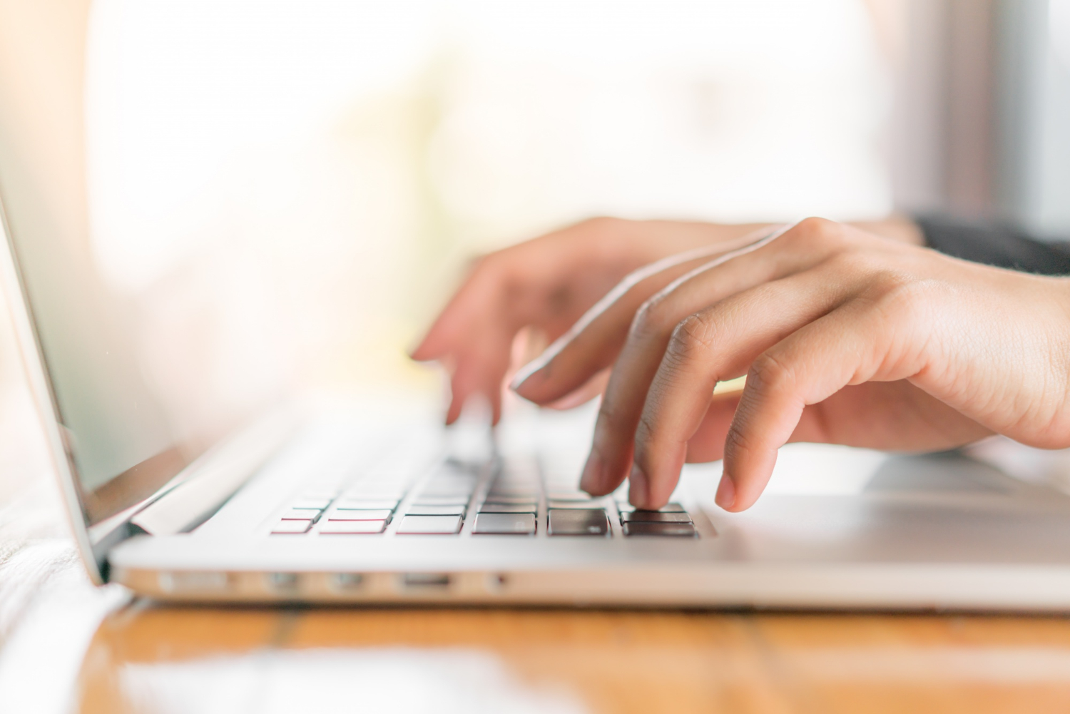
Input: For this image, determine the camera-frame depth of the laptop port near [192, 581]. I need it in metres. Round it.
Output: It's roughly 0.20 meters from the lens.
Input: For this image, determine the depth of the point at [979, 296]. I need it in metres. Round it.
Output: It's roughly 0.24 meters from the lens.
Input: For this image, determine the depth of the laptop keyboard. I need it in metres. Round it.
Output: It's roughly 0.24 meters from the lens.
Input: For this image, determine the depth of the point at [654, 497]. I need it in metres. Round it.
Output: It's roughly 0.24 meters from the lens.
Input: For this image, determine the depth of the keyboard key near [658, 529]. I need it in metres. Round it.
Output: It's roughly 0.22 meters from the lens.
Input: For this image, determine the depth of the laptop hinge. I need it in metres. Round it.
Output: It's roughly 0.27 meters from the lens.
